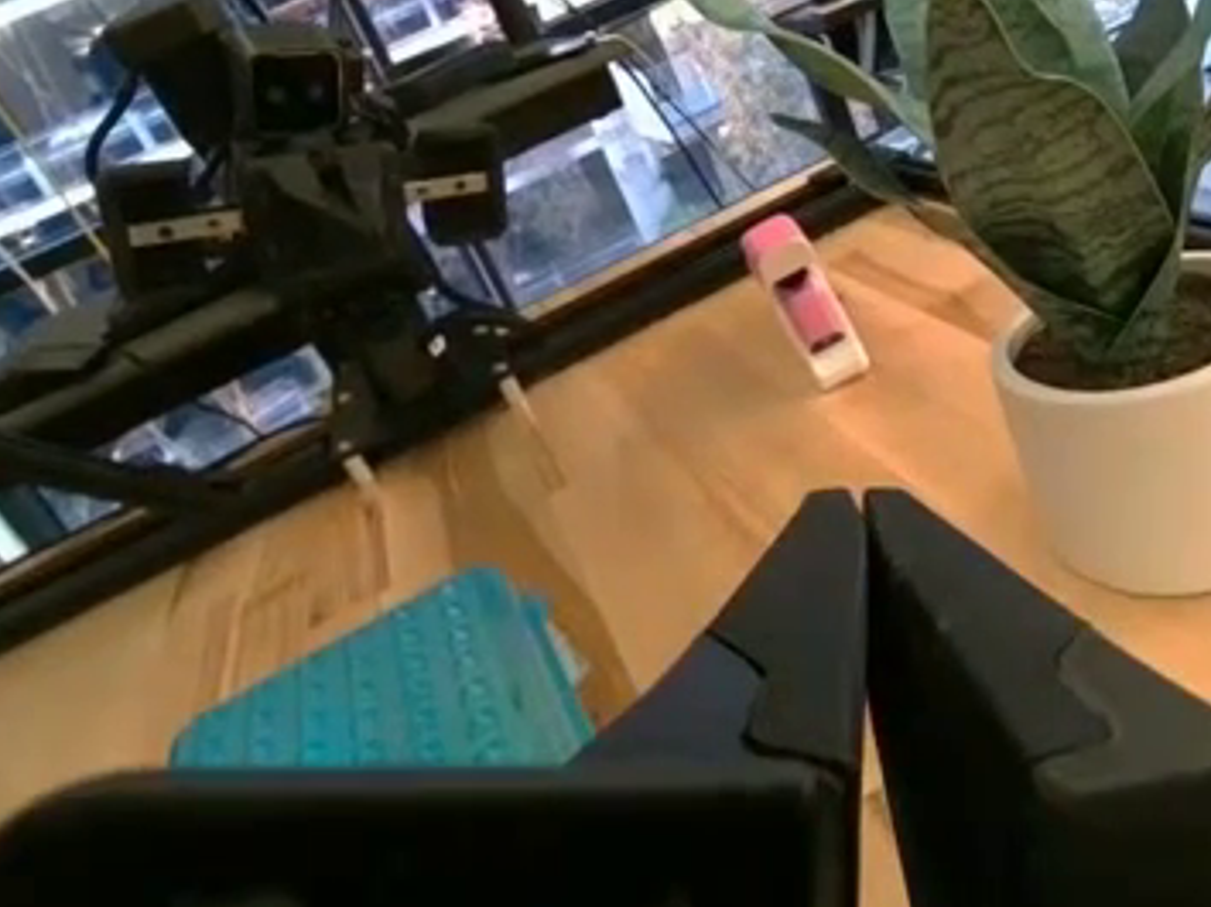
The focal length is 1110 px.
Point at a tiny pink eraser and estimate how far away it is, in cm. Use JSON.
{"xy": [781, 251], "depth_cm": 59.1}
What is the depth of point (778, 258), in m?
0.592
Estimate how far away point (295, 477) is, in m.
0.720
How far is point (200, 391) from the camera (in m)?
0.998
